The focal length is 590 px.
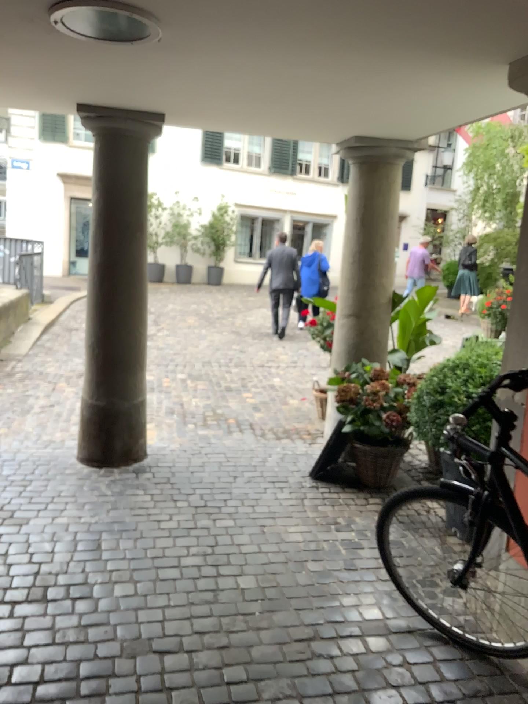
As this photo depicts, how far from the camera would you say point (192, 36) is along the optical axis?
209 centimetres

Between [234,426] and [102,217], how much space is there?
195cm

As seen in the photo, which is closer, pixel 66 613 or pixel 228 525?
pixel 66 613

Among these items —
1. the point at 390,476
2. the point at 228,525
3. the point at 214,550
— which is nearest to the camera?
the point at 214,550

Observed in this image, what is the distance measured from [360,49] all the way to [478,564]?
6.32 ft

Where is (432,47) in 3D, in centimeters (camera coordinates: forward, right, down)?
(205, 59, -104)

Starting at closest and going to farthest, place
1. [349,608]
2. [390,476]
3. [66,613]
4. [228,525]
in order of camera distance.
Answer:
[66,613] < [349,608] < [228,525] < [390,476]

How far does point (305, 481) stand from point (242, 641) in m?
1.60

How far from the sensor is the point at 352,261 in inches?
157

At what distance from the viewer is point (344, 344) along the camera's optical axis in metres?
4.06

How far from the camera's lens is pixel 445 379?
2943 millimetres

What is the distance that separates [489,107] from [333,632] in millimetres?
2303

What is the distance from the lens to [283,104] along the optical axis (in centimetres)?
305

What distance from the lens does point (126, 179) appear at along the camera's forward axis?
3.57 m

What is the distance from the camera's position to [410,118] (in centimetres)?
314

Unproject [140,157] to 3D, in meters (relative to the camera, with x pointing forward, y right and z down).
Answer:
(3.61, -0.75, -1.15)

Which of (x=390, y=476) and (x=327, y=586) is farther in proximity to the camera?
(x=390, y=476)

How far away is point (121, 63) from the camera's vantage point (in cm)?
251

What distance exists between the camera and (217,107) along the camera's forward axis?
3262mm

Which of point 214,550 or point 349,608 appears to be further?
point 214,550

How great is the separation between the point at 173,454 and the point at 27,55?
8.35ft

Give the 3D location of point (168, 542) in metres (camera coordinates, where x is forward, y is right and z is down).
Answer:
(2.81, -0.45, 0.94)

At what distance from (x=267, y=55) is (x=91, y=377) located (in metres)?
2.26
